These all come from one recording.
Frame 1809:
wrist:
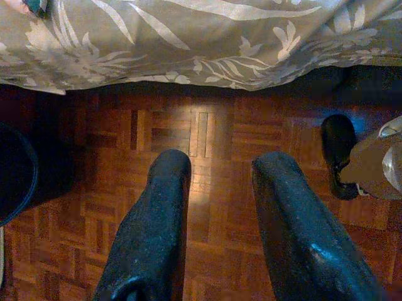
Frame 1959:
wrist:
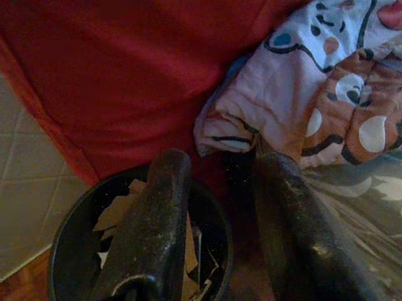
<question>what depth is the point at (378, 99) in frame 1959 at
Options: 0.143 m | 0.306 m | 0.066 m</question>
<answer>0.306 m</answer>
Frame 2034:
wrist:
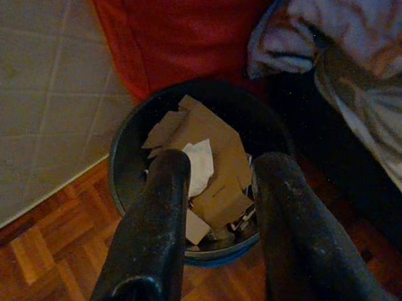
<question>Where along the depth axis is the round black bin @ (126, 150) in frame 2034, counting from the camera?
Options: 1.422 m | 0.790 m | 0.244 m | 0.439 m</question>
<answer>0.439 m</answer>
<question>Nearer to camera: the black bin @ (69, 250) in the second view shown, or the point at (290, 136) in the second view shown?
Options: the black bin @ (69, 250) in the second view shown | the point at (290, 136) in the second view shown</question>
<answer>the point at (290, 136) in the second view shown</answer>
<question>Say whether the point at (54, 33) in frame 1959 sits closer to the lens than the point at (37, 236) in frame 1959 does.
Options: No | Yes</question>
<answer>Yes</answer>
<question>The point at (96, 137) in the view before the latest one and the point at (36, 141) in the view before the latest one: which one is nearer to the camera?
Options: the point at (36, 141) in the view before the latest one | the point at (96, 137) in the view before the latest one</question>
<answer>the point at (96, 137) in the view before the latest one</answer>
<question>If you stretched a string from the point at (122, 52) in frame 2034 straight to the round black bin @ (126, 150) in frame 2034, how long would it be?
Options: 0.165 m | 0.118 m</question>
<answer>0.165 m</answer>
